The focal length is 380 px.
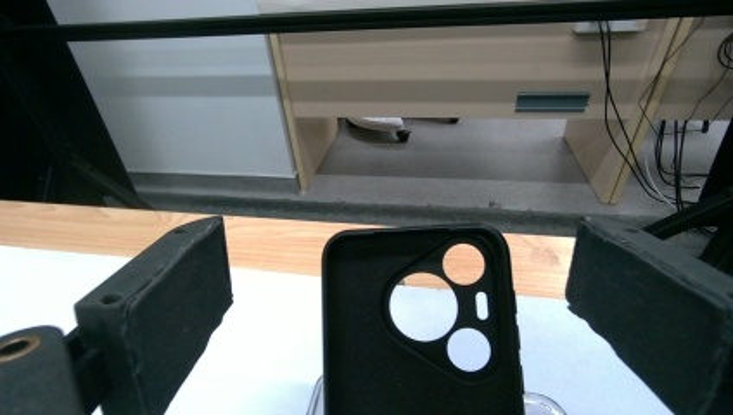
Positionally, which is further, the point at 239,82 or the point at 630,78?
the point at 239,82

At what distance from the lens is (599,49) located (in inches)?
42.32

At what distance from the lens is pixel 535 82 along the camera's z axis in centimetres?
116.5

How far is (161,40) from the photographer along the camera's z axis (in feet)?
4.209

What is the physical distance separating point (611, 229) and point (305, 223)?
34.1 cm

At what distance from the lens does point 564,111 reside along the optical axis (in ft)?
3.938

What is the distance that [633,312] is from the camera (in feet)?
0.245

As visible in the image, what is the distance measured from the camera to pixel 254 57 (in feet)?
4.147

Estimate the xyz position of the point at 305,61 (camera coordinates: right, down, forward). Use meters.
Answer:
(-0.204, -0.491, 1.264)

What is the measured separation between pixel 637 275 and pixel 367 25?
0.899m

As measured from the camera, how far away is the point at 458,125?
2023 millimetres

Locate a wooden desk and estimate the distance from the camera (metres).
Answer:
(484, 78), 1.190 metres

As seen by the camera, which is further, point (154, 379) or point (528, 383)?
point (528, 383)

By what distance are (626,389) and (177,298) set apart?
10.06 inches

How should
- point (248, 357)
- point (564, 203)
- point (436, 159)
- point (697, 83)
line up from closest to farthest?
point (248, 357) < point (697, 83) < point (564, 203) < point (436, 159)

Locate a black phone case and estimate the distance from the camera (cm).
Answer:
[363, 346], 15.9 cm

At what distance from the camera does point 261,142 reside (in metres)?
1.458

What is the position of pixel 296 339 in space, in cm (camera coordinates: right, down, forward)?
(-4.8, 9.3, 26.3)

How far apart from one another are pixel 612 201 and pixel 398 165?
852 mm
